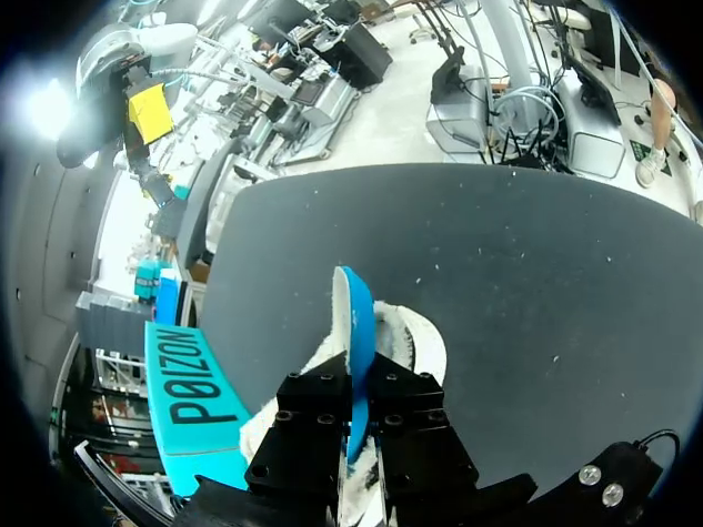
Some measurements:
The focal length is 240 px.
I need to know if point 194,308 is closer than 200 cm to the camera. yes
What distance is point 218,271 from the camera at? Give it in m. 0.483 m
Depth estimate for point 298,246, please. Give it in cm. 28.7 cm
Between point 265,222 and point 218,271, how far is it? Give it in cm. 22.1 cm
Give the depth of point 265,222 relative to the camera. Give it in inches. 14.5 in
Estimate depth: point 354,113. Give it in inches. 64.4 in
